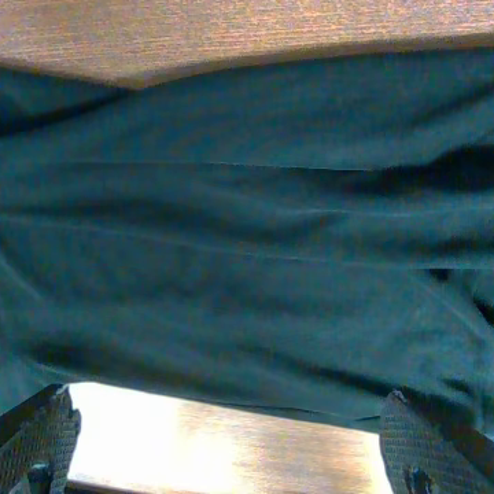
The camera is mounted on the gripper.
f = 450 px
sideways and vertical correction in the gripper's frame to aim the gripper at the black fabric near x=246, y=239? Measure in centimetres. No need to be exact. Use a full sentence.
The alignment correction needed for the black fabric near x=246, y=239 in the tool frame is 1 centimetre right and 6 centimetres down.
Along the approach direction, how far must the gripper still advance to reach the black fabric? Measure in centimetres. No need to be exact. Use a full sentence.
The forward offset of the black fabric from the gripper's fingertips along the gripper's axis is 22 centimetres.
